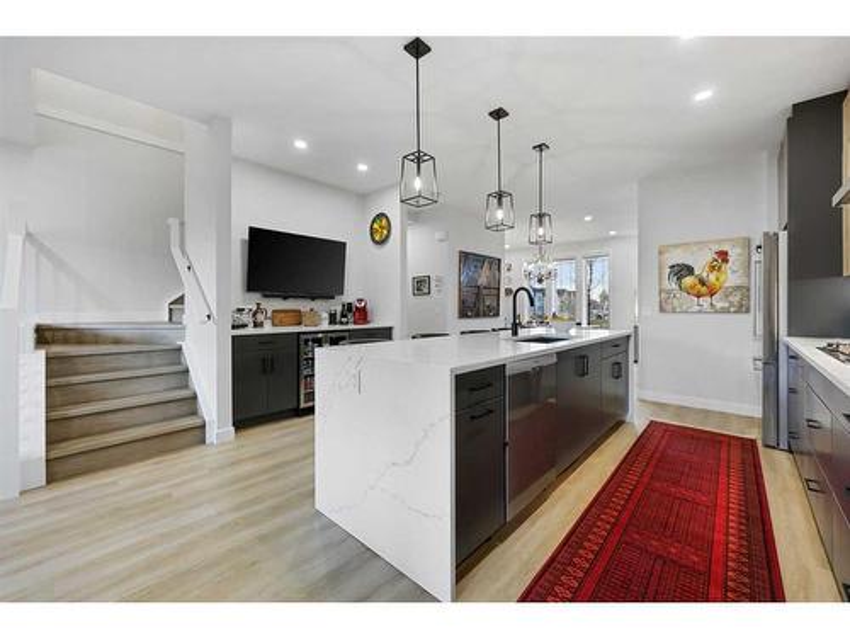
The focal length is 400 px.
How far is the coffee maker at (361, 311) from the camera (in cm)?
513.7
